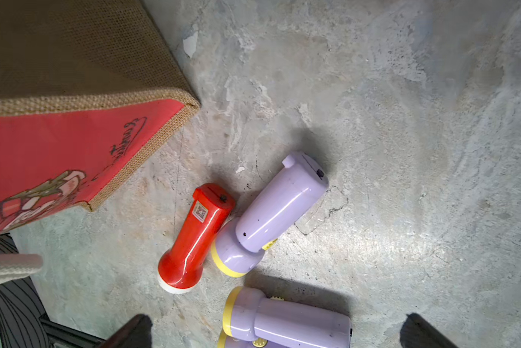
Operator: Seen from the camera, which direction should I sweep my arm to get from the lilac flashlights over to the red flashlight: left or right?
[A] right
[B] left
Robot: B
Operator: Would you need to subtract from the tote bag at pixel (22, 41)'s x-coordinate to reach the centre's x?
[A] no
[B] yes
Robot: A
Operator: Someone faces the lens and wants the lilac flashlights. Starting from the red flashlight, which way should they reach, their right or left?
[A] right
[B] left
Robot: B
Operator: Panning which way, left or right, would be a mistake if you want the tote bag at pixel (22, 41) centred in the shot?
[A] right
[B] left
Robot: A
